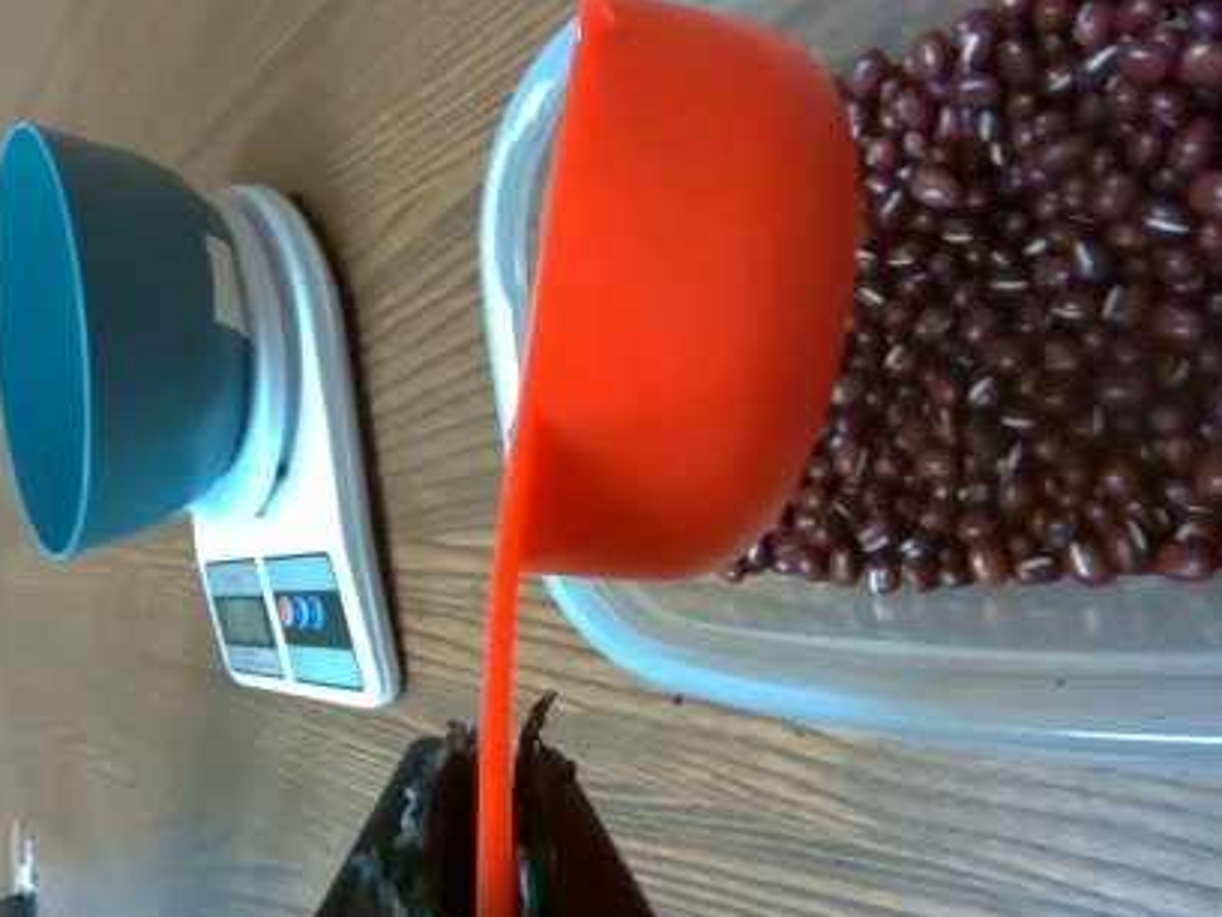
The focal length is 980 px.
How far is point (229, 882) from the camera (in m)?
0.551
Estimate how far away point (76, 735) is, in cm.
83.5
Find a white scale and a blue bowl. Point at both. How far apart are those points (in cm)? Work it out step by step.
White scale: at (283, 516), depth ≈ 39.3 cm
Blue bowl: at (121, 367), depth ≈ 31.6 cm
Offset across the image ≈ 6.5 cm
Depth offset = 39.3 - 31.6 = 7.7 cm
Distance = √(offset across the image² + depth offset²) = √(6.5² + 7.7²) = 10.1 cm
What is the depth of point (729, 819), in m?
0.246
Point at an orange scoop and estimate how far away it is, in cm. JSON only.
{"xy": [702, 202], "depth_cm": 9.4}
